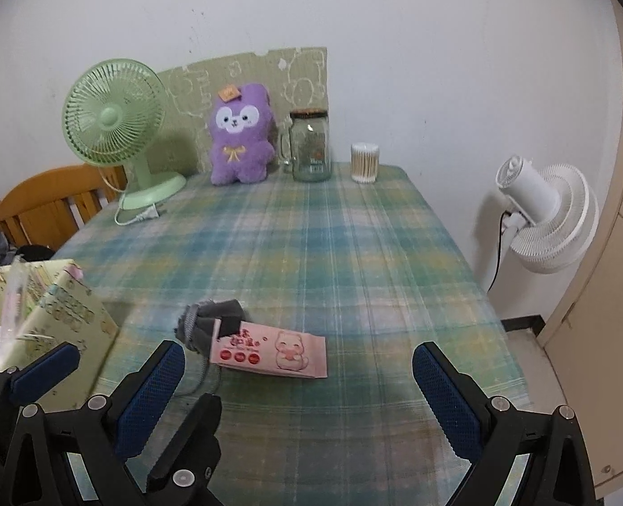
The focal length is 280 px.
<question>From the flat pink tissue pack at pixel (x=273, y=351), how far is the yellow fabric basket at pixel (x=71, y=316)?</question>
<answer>Measured in 3D, the distance from the flat pink tissue pack at pixel (x=273, y=351) to the yellow fabric basket at pixel (x=71, y=316) is 18 cm.</answer>
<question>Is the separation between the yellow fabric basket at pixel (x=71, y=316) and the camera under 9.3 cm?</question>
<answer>no</answer>
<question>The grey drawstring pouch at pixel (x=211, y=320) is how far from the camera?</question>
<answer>From the viewpoint of this photo, the grey drawstring pouch at pixel (x=211, y=320) is 21 cm away.</answer>
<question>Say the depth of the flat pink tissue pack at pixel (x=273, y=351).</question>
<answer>The z-distance from the camera to the flat pink tissue pack at pixel (x=273, y=351) is 20 cm.</answer>
